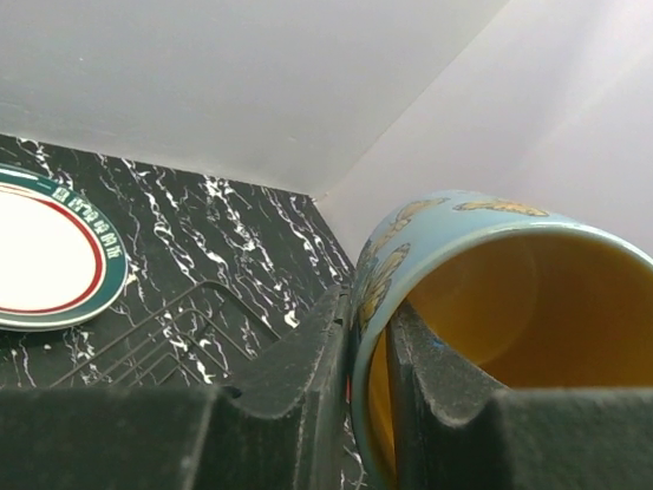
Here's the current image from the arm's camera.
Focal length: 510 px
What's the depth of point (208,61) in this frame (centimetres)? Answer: 68.7
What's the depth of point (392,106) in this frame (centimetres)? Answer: 93.9
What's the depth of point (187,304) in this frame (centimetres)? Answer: 62.1
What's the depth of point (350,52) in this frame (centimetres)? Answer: 79.1
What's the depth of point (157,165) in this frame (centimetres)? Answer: 77.3
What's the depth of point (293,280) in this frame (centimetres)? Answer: 79.9
